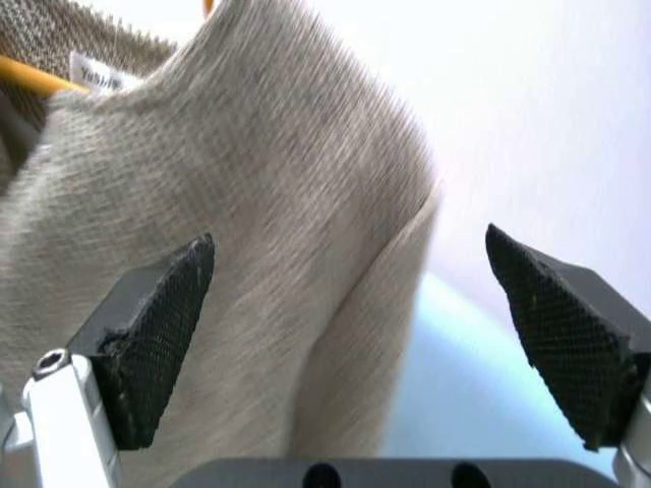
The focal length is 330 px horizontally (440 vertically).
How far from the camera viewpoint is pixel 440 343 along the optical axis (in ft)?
1.693

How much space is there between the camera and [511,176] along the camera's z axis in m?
0.556

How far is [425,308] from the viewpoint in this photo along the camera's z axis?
1.770ft

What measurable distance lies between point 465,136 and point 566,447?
0.385 metres

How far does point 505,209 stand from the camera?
0.569 metres

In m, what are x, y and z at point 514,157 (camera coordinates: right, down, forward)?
(0.322, -0.112, 0.551)

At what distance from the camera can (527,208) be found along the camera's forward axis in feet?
1.804

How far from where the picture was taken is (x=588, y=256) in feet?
1.686

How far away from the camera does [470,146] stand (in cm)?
58.5

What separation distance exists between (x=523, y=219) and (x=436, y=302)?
0.602 ft

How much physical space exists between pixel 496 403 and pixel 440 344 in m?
0.096

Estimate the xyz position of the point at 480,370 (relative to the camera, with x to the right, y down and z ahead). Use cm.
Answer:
(23.5, 13.9, 48.8)

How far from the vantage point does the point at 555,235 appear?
1.749 feet

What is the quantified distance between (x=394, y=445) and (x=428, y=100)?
18.37 inches

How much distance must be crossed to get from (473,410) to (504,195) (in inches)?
10.82

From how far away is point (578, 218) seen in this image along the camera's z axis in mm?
513

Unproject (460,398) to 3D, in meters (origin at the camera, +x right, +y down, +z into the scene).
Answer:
(0.208, 0.172, 0.497)
